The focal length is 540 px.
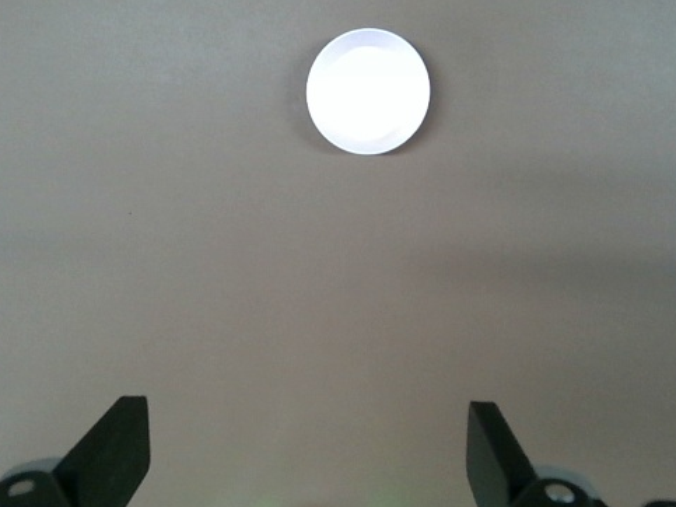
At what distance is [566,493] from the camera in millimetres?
107

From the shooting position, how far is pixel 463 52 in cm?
54.3

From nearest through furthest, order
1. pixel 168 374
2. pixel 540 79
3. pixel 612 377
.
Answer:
pixel 540 79
pixel 612 377
pixel 168 374

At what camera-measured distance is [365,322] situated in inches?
24.91

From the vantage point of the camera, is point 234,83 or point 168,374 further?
point 168,374

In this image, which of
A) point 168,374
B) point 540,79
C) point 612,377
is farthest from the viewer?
point 168,374

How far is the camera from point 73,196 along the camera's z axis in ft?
2.044

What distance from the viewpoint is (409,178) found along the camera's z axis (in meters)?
0.583

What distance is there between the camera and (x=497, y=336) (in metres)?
0.623

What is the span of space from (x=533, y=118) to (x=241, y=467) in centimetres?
54.6

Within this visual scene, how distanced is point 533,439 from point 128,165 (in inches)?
22.47

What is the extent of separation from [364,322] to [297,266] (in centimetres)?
10.1

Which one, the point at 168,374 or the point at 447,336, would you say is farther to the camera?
the point at 168,374

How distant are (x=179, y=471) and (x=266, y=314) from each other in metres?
0.252

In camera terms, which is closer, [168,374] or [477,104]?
[477,104]

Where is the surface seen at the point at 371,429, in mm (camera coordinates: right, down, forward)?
(41, 214, 671)

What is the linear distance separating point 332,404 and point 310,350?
0.243 feet

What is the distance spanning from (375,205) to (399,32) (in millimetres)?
181

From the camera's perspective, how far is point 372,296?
62.3cm

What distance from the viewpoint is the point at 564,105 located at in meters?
0.547

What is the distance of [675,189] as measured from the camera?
56.0 cm

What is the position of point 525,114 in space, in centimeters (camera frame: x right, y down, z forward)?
(19.5, -14.5, 55.3)

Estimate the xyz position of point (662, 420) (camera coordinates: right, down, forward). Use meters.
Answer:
(0.377, 0.194, 0.632)
